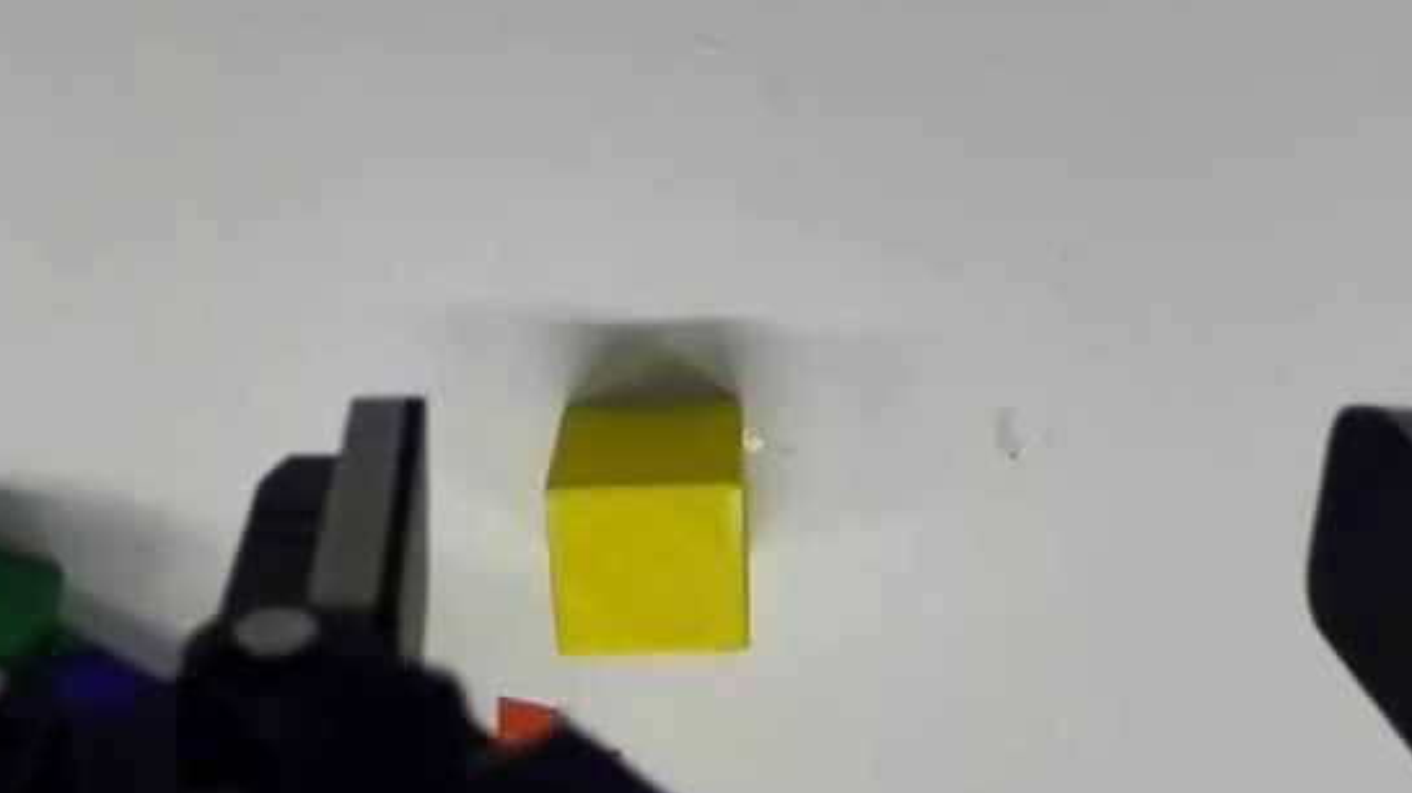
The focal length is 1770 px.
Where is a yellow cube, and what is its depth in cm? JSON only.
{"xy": [646, 465], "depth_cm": 45.2}
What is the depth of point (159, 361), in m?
0.502
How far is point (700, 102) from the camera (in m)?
0.458
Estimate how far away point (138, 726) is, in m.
0.118
